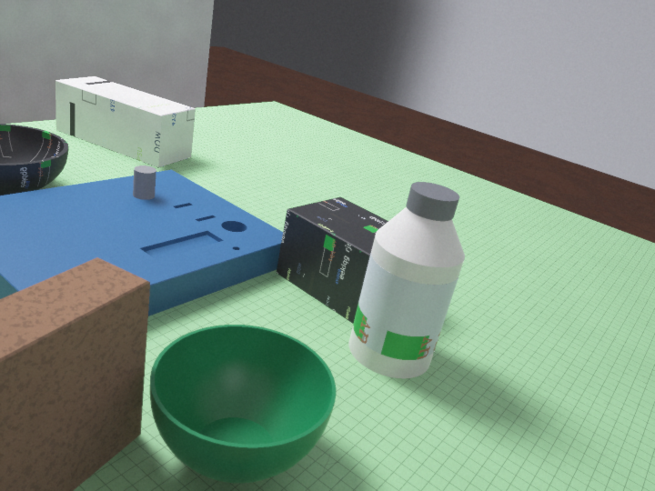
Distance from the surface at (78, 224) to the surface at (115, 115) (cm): 24.1
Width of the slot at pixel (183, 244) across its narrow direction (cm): 2.0
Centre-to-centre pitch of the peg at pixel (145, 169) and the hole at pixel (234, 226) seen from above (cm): 8.8
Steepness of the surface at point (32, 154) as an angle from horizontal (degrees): 55
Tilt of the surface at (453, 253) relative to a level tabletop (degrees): 56
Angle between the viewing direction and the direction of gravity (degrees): 65
